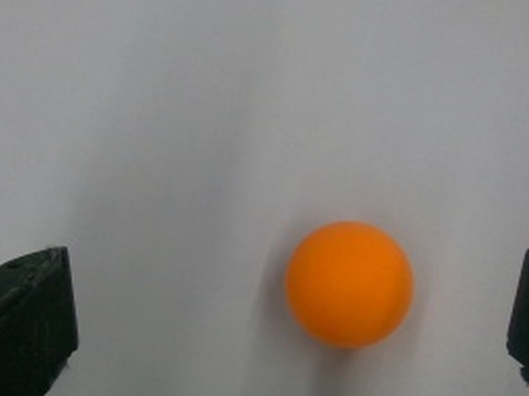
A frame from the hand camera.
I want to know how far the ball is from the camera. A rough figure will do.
0.13 metres.
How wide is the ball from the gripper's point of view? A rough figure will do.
0.04 metres.
